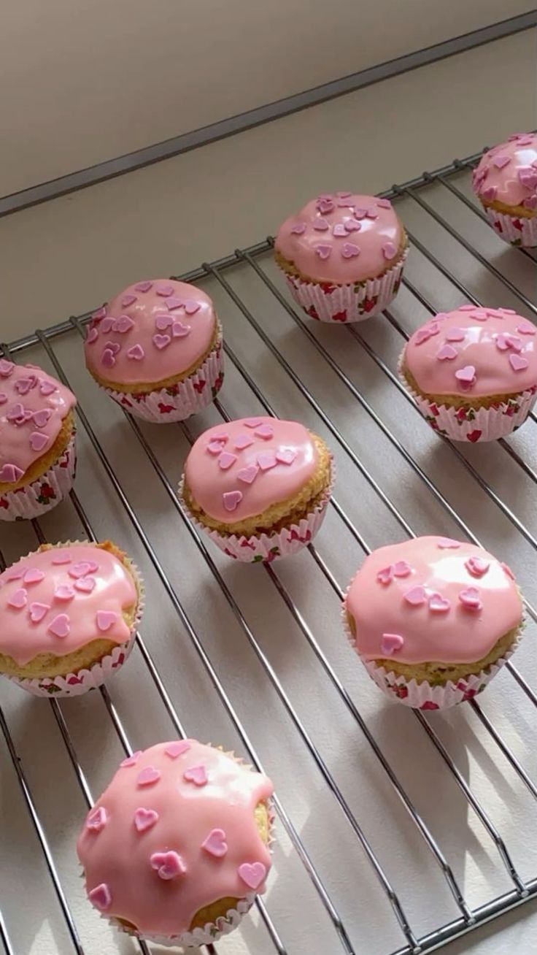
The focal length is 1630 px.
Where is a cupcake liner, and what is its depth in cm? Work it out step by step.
Location: (424, 688)
Opposite edges: (368, 672), (488, 682)
Size in pixels = √((488 - 368)² + (682 - 672)²) = 120 px
Actual size ≈ 4.6 cm
Distance = focal length × actual size / size in pixels = 1630 × 4.6 / 120 = 62.5 cm
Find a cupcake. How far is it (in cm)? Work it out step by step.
Location: (179, 844)
Opposite edges: (133, 934), (224, 753)
Size in pixels = √((224 - 133)² + (934 - 753)²) = 203 px
Actual size ≈ 7.2 cm
Distance = focal length × actual size / size in pixels = 1630 × 7.2 / 203 = 57.8 cm
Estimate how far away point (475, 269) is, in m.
0.816
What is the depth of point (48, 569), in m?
0.665
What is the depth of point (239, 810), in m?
0.580
